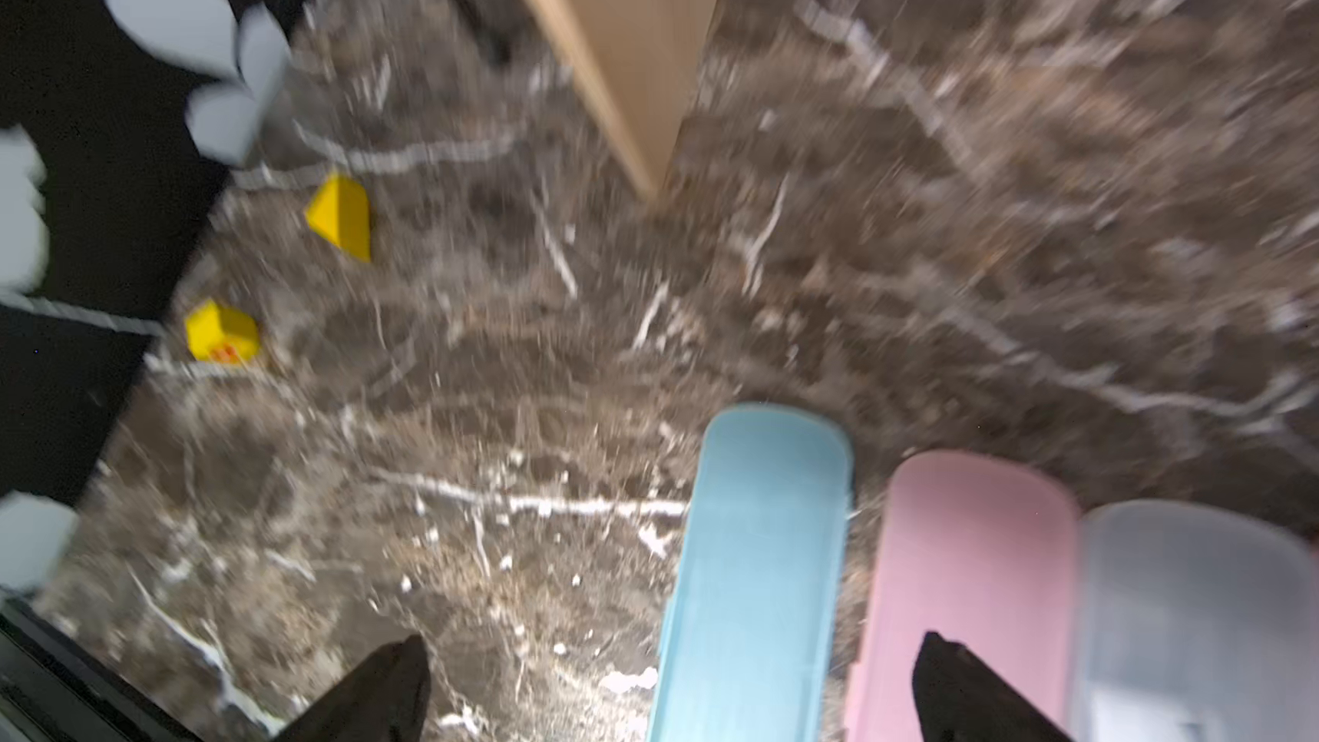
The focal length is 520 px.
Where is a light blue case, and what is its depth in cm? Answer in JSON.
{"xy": [751, 612], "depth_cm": 25.5}
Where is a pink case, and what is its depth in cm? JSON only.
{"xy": [976, 554], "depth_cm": 23.3}
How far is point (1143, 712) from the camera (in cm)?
20.3
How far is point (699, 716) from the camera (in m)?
0.25
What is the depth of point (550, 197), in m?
0.36
